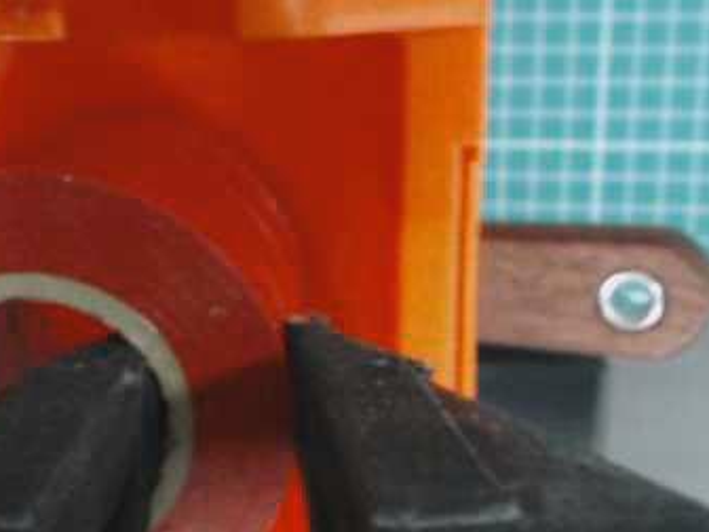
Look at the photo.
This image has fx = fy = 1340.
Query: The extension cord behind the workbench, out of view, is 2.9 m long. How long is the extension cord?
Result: 2.9 m
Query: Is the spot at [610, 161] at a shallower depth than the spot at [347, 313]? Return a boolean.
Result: false
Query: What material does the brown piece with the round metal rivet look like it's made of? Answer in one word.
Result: Wood
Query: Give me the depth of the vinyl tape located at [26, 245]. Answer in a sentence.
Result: The camera is 138 mm from the vinyl tape located at [26, 245].
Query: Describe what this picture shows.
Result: A close-up of dark gripper fingers around the side of a red roll of tape in an orange container, with a wooden handle and a teal gridded mat off to the right.
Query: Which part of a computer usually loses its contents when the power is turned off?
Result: RAM
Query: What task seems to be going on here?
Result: Picking up or placing a tape roll
